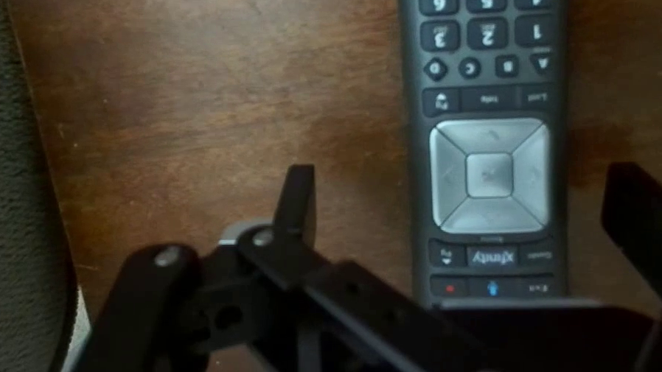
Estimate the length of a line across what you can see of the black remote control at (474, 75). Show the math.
Actual size ~ 4.6 cm
Opposite edges: (404, 75), (566, 75)
Size in the image = 566 - 404 = 162 px
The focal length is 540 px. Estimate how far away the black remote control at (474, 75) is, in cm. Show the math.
Depth = focal length * actual size / size in the image = 540 * 4.6 / 162 = 15.3 cm
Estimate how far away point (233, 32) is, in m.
0.186
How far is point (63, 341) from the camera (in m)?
0.219
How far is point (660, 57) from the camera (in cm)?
17.0
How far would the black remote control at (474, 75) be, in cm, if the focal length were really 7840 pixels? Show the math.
Depth = focal length * actual size / size in the image = 7840 * 4.6 / 162 = 222.6 cm
